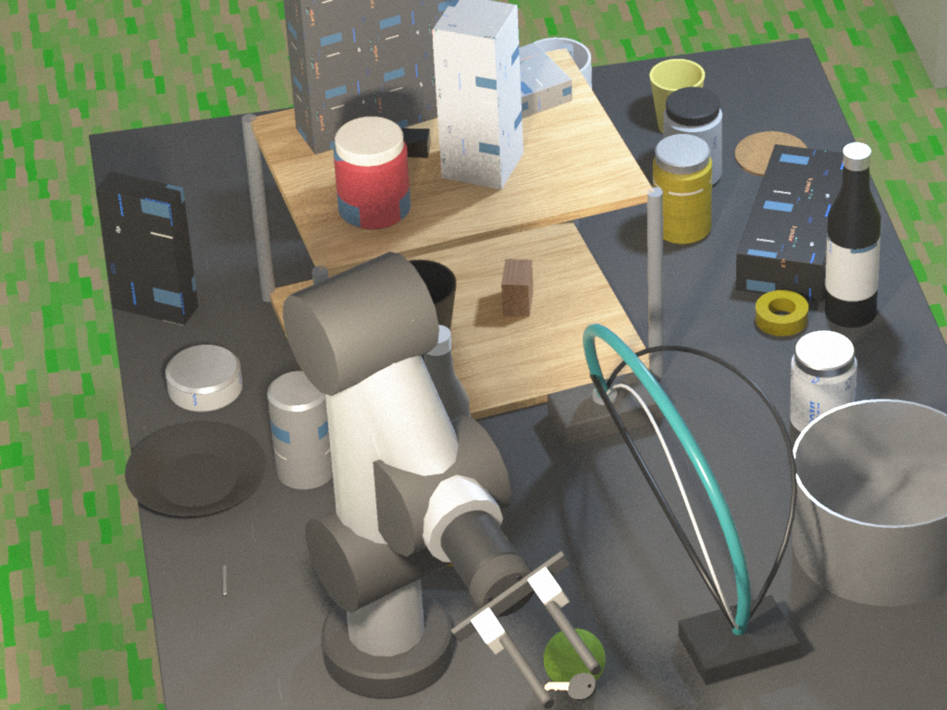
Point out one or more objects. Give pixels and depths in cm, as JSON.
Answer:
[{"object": "box", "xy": [147, 248], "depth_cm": 369.5}]

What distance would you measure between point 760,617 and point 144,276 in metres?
0.875

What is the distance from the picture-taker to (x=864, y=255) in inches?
142.89

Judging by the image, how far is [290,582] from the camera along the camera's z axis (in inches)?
134.43

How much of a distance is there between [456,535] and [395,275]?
257mm

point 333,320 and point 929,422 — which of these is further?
point 929,422

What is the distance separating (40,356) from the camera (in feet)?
16.792

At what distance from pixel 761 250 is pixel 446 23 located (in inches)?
21.21

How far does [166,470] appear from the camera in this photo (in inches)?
139.96

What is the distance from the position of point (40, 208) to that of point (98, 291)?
25.9 centimetres

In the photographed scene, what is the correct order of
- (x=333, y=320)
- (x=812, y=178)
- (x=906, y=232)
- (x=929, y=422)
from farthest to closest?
(x=906, y=232), (x=812, y=178), (x=929, y=422), (x=333, y=320)

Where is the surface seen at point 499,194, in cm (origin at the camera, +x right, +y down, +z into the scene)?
(2.9, -17.4, 349.0)

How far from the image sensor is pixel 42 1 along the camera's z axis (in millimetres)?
5900

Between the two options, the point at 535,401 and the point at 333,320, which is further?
the point at 535,401

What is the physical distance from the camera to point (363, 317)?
2.987 meters

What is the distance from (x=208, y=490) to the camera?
3.526 metres

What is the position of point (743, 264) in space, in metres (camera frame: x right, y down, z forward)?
(0.313, -0.105, 3.730)

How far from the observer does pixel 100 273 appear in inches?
207.69
